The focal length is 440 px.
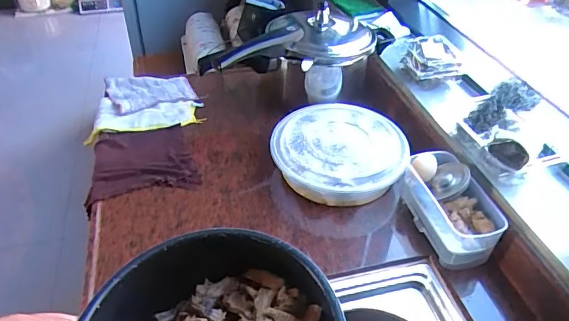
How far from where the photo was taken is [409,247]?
2.485 feet

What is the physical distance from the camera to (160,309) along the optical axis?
19.22 inches

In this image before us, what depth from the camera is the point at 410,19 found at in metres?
1.131

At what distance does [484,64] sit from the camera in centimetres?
107.4

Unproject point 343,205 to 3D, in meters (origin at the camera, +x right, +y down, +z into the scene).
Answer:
(0.097, 0.073, 0.725)

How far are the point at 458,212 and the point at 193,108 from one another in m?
0.551

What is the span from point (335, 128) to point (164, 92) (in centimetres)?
38.6

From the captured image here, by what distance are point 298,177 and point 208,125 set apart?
27.2 centimetres

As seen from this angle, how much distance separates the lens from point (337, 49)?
80.6 centimetres

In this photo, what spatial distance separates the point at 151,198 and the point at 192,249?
30.1cm

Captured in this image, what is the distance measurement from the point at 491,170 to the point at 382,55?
1.157 feet

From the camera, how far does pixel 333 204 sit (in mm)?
728

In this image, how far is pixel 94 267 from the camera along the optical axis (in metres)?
0.633

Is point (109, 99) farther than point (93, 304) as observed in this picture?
Yes

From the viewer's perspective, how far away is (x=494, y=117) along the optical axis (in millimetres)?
689

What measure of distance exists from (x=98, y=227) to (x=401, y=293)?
0.470m

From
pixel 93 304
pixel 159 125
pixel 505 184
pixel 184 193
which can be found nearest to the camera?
pixel 93 304

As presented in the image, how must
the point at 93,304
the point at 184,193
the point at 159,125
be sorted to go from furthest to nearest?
the point at 159,125
the point at 184,193
the point at 93,304

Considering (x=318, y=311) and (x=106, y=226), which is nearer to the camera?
(x=318, y=311)

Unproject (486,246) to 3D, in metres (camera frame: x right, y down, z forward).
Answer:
(0.280, 0.119, 0.616)

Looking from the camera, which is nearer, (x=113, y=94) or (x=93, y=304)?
(x=93, y=304)

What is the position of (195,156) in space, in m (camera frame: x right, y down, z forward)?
(-0.164, -0.007, 0.803)

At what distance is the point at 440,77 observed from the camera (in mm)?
828
